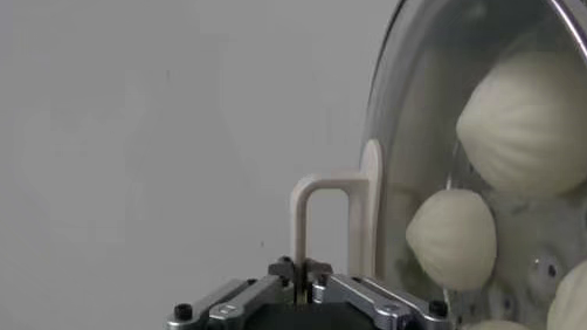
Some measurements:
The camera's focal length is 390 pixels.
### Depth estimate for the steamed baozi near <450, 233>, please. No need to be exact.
The camera is 11 inches from the steamed baozi near <450, 233>.

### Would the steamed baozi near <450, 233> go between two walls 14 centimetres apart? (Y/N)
Y

